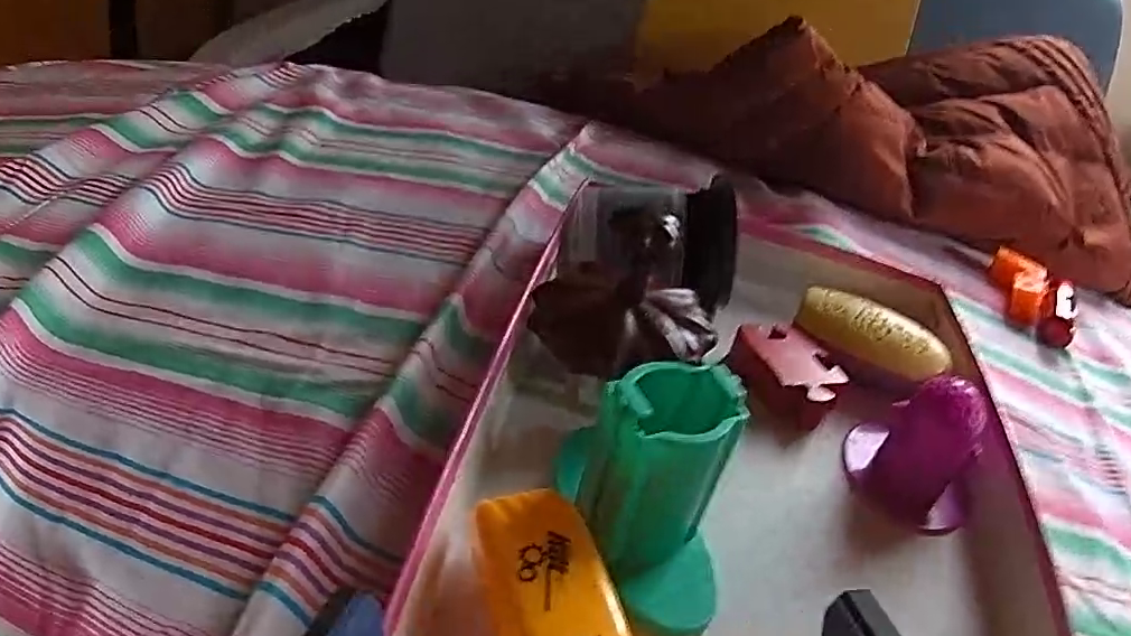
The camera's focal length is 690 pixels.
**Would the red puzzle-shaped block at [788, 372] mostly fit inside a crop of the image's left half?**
no

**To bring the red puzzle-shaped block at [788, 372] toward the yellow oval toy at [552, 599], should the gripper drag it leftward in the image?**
yes

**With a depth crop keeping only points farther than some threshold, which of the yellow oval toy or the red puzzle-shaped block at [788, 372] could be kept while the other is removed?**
the red puzzle-shaped block

